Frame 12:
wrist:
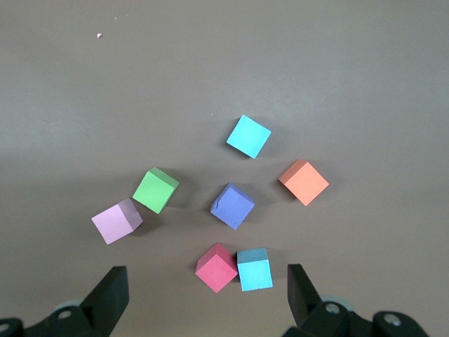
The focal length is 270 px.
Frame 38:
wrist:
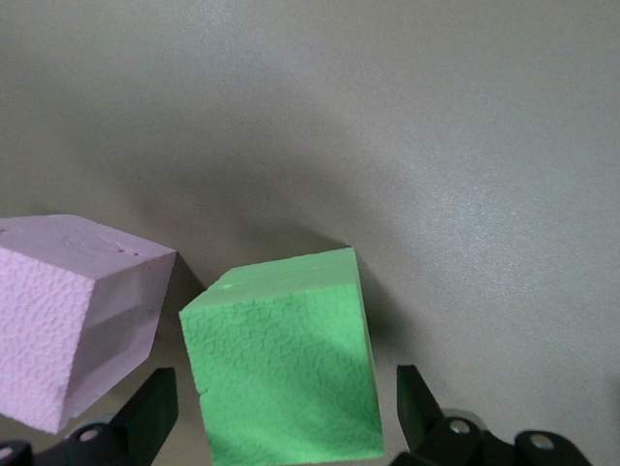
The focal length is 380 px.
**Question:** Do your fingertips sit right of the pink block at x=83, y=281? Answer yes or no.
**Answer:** yes

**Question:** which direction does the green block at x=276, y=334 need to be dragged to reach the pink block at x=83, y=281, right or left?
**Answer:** left

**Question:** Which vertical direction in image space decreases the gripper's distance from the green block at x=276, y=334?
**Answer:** up

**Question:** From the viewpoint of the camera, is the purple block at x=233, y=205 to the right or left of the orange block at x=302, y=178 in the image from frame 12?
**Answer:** left

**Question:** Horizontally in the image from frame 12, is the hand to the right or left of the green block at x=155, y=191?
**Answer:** right

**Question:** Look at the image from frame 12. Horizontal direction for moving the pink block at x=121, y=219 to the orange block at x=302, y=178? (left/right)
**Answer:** right

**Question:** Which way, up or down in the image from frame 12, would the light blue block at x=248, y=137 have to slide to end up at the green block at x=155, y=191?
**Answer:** down

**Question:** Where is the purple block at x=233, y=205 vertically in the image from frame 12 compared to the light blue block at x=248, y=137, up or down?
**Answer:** down

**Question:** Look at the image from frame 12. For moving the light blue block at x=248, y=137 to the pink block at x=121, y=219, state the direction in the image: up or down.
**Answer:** down

